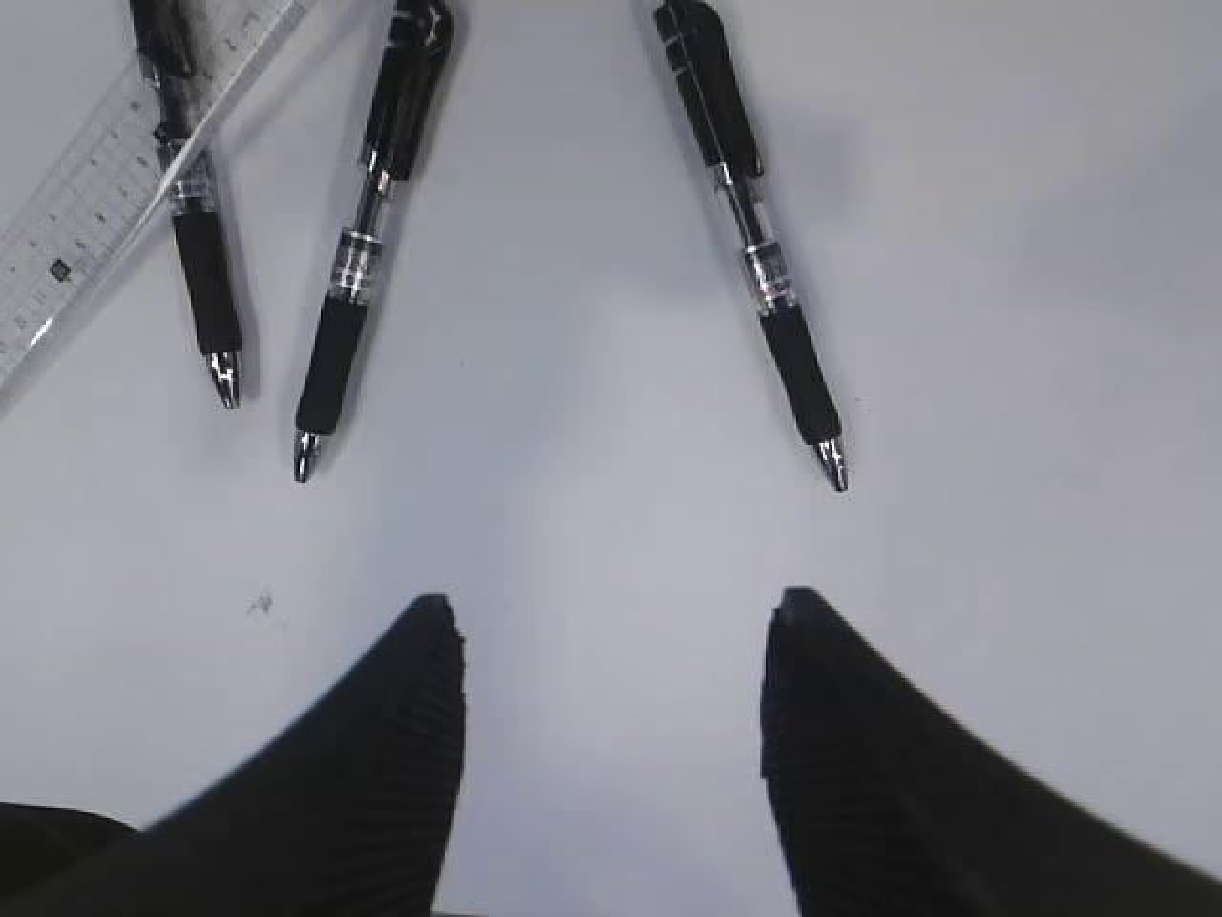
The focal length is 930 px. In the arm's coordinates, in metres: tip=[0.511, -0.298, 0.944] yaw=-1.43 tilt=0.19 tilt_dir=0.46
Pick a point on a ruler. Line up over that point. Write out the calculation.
Ruler: pixel (104, 190)
Going straight down, the gripper lands at: (626, 381)
Offset right in the picture ~ -0.142 m
Offset up in the picture ~ 0.051 m
Picture right, in the arm's axes = (cos(yaw), sin(yaw)) = (cos(-1.43), sin(-1.43)) = (0.140, -0.990)
Picture up, in the arm's axes = (-sin(yaw), cos(yaw)) = (0.990, 0.140)
Move = offset right * picture right + offset up * picture up = -0.142 * (0.140, -0.990) + 0.051 * (0.990, 0.140) = (0.031, 0.148) m
Target = tip + move = (0.511, -0.298) + (0.031, 0.148) = (0.542, -0.150) m
Length of the move = sqrt(0.031**2 + 0.148**2) = 0.151 m
Already lined up (within 0.02 m)? 0.151 >= 0.02, so no
